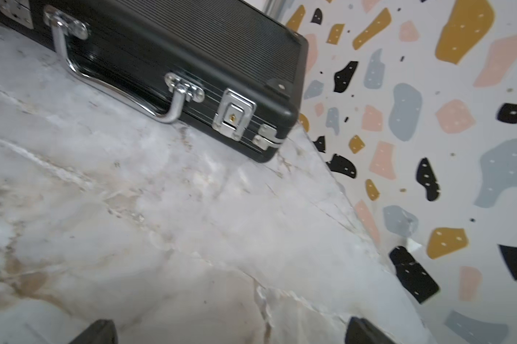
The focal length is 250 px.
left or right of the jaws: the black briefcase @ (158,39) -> Easy: left.
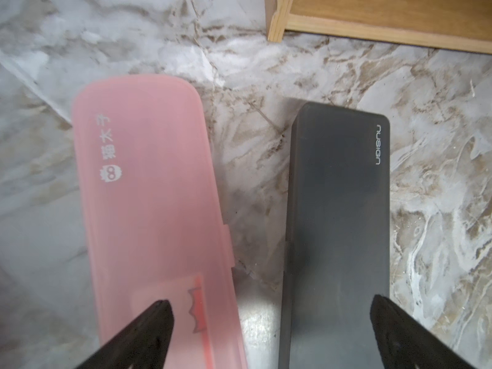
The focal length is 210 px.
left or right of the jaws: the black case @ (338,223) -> Easy: right.
